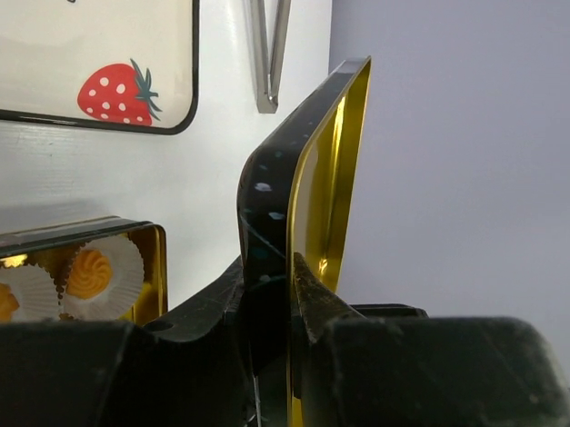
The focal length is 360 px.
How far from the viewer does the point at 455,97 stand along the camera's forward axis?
0.674 meters

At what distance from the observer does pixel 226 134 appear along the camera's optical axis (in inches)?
18.27

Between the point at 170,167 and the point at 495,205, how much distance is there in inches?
23.52

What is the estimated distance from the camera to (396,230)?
76.1 centimetres

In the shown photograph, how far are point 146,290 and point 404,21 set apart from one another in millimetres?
681

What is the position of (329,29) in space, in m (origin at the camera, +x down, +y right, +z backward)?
(-0.369, 0.089, -0.713)

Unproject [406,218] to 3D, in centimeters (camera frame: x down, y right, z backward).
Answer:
(1.1, 25.7, -74.7)

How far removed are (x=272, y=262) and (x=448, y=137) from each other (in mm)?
695

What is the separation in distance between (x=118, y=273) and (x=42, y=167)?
0.109 meters

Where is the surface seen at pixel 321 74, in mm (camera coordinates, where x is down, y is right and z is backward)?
(-275, 72, -703)

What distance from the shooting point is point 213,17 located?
41.5 centimetres

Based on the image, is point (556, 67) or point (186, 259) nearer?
point (186, 259)

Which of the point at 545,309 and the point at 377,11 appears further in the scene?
the point at 377,11

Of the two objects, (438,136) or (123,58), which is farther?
(438,136)

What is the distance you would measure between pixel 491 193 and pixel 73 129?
0.682 meters

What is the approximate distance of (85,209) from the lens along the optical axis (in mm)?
306

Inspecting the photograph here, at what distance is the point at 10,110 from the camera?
0.781ft

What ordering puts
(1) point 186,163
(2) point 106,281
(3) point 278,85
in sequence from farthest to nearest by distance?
(3) point 278,85 > (1) point 186,163 > (2) point 106,281

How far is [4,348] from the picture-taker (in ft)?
0.104

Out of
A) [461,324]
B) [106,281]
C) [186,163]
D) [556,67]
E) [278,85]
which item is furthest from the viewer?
[556,67]

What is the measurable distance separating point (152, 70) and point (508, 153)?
2.032 feet

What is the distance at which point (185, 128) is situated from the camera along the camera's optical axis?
1.232ft

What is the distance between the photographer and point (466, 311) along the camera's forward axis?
72.1cm
